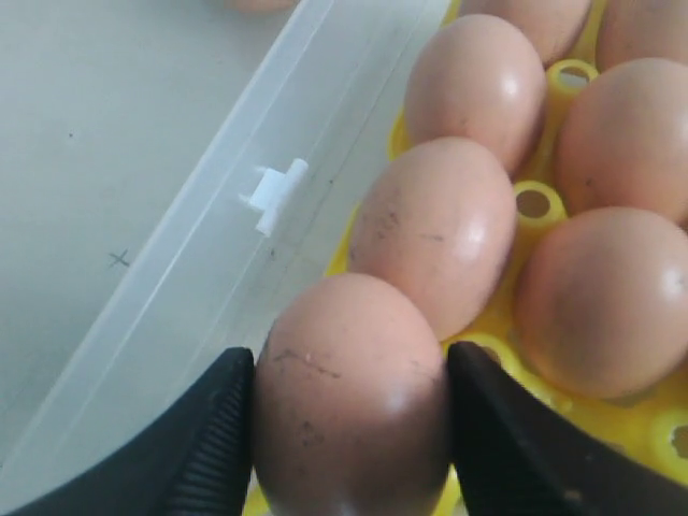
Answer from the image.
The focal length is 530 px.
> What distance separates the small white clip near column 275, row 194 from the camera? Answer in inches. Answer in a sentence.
Measured from the camera, the small white clip near column 275, row 194 is 8.6 inches away.
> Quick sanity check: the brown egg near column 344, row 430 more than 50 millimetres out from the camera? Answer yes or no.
yes
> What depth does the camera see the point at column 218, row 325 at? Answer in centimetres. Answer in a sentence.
The point at column 218, row 325 lies at roughly 20.0 centimetres from the camera.
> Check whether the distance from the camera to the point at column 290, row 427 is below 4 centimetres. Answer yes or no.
no
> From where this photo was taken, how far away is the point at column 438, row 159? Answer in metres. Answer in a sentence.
Relative to the camera, the point at column 438, row 159 sits at a depth of 0.135 metres.
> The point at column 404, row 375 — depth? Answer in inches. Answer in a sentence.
In camera coordinates, the point at column 404, row 375 has a depth of 3.8 inches.
